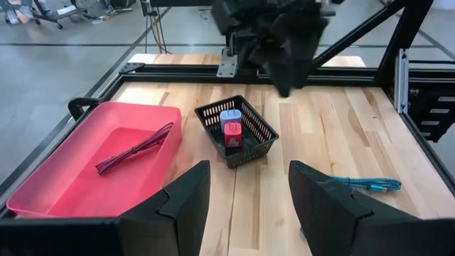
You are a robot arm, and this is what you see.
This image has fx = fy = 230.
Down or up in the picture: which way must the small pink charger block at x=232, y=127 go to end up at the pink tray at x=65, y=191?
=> down
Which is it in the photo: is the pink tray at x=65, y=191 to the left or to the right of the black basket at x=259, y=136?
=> left
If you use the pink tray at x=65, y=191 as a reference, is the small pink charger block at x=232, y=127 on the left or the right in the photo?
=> right
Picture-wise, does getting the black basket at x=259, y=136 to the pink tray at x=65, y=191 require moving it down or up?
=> down
